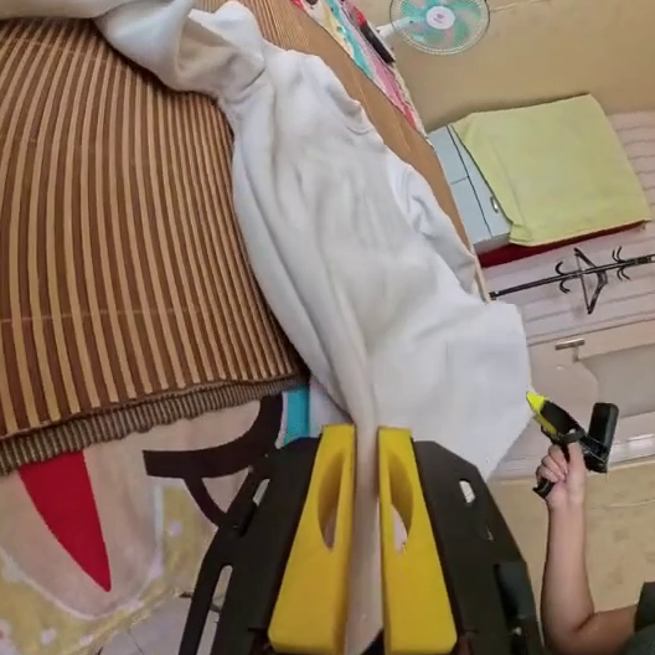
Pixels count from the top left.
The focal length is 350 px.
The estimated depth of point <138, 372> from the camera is 0.20 m.
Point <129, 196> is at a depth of 0.24 m.
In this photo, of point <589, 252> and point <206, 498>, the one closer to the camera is point <206, 498>.
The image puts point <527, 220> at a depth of 2.36 m.
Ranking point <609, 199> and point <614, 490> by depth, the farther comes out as point <609, 199>.
